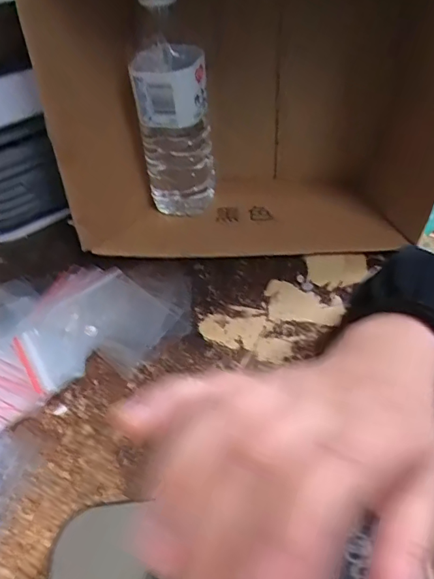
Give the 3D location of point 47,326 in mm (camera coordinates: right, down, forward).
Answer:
(-140, 30, 398)

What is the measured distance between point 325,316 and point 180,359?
0.419 feet

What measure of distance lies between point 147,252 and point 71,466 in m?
0.207

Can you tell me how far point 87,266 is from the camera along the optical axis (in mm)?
457

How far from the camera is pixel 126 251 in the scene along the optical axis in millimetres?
457

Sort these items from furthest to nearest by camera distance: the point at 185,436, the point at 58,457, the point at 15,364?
the point at 15,364 → the point at 58,457 → the point at 185,436

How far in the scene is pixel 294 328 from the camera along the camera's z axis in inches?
15.61

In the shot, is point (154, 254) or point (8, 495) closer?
point (8, 495)

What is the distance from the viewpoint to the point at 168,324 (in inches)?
16.18

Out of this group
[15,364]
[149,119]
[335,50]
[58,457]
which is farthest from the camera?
[149,119]

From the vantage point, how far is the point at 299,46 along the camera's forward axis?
0.278m

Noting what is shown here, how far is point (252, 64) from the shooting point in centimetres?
40.0

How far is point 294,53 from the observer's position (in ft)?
0.958

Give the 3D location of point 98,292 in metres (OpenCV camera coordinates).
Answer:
(-0.106, 0.003, 0.430)

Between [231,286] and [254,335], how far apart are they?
0.202 feet

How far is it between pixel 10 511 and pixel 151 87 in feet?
1.092

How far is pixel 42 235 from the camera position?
1.652ft

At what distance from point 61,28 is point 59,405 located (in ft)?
0.962

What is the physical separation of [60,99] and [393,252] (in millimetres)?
319

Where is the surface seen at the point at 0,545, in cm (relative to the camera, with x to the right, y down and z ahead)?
(-12.9, 15.3, 29.2)

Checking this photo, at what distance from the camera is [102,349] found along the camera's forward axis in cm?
39.2

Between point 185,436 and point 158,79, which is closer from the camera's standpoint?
point 185,436

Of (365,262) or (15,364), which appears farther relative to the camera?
(365,262)
